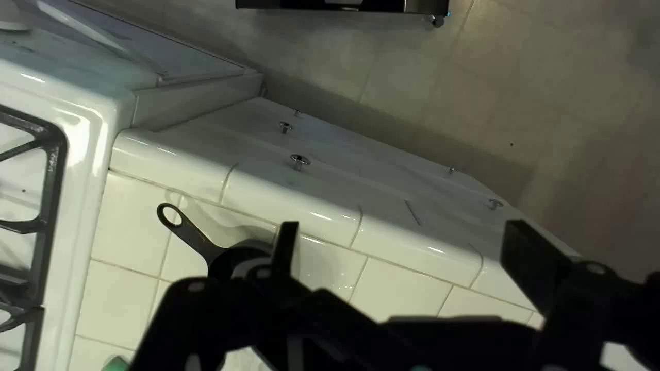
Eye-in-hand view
Input: which one is more distant the point at (558, 37) or the point at (12, 194)
Tell me briefly.
Output: The point at (558, 37) is farther.
Input: At what distance from the camera does the point at (530, 64) appear, in meters? Tell me briefly.
Output: About 1.24 meters from the camera.
Input: what is distance of the point at (576, 223) to the camera
In meters, please. Tell me briefly.
Output: Roughly 1.41 meters.
Input: What is the depth value of the point at (485, 148), in meters? Tell me briefly.
Output: Roughly 1.32 meters from the viewpoint.
Input: What's the distance to the point at (262, 252) from the camera position, in meters? Tell me briefly.
Output: The depth is 0.39 meters.
